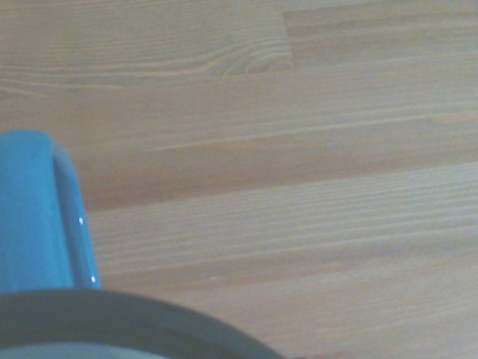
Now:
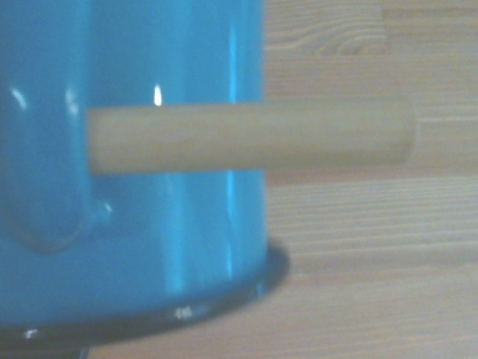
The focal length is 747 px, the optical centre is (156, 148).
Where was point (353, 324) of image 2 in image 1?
[264, 321]
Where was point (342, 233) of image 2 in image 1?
[252, 237]
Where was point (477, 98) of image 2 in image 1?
[383, 102]
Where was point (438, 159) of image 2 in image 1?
[345, 161]
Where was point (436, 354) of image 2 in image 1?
[346, 345]
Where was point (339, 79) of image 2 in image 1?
[248, 96]
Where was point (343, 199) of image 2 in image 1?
[253, 206]
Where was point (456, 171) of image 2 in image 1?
[363, 172]
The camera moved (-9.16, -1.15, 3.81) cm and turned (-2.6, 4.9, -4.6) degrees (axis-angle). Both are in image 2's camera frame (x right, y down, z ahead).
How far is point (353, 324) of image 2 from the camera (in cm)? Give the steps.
Same point in image 1: (264, 321)
Lens distortion: small
Without the rotation = (264, 321) rotated by (2.6, -4.9, 4.6) degrees = (186, 290)
Shift in x = 186 − 353 = -167 px
Pixels from centre = 186 − 156 = 30 px
Depth = (focal length × move right − pixels from centre × move ahead) / shift = (747 × (-9.16) − 30 × 3.81) / (-167) = (-6842.52 − 114.3) / (-167) = -6956.82 / (-167) = 41.7 cm
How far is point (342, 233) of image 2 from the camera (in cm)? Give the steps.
Same point in image 1: (252, 237)
Lens distortion: small
Without the rotation = (252, 237) rotated by (2.6, -4.9, 4.6) degrees = (181, 207)
Shift in x = 181 − 342 = -161 px
Pixels from centre = 181 − 156 = 25 px
Depth = (focal length × move right − pixels from centre × move ahead) / shift = (747 × (-9.16) − 25 × 3.81) / (-161) = (-6842.52 − 95.25) / (-161) = -6937.77 / (-161) = 43.1 cm
